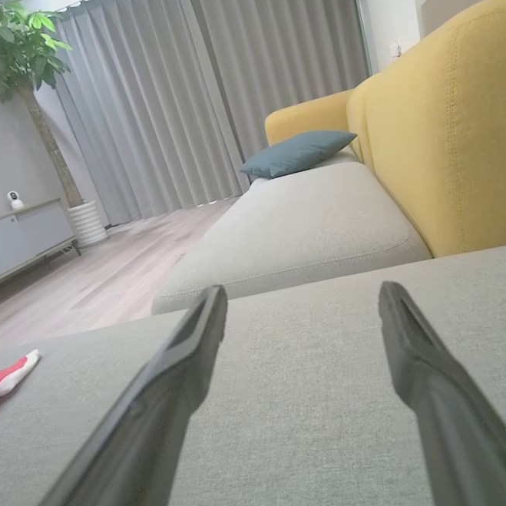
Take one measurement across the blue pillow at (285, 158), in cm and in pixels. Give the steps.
True size ≈ 52.2 cm
Opposite edges: (248, 174), (348, 132)
Apparent size = √((348 - 248)² + (174 - 132)²) = 108 px
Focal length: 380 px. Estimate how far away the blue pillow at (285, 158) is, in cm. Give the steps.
Depth = focal length × true size / apparent size = 380 × 52.2 / 108 = 183.7 cm
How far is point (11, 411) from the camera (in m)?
0.39
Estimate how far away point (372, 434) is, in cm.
24.4
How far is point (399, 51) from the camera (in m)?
2.10
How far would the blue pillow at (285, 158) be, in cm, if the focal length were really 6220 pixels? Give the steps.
Depth = focal length × true size / apparent size = 6220 × 52.2 / 108 = 3006.3 cm
